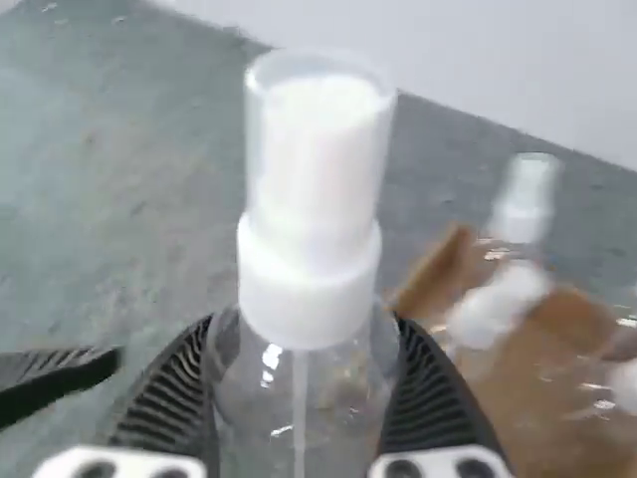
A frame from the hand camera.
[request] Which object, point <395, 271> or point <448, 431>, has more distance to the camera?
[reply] Point <395, 271>
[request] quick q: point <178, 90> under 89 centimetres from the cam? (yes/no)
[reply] Yes
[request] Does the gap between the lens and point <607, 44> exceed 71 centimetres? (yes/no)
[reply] No
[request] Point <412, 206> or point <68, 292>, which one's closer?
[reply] Point <68, 292>
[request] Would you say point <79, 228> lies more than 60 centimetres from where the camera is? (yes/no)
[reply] No
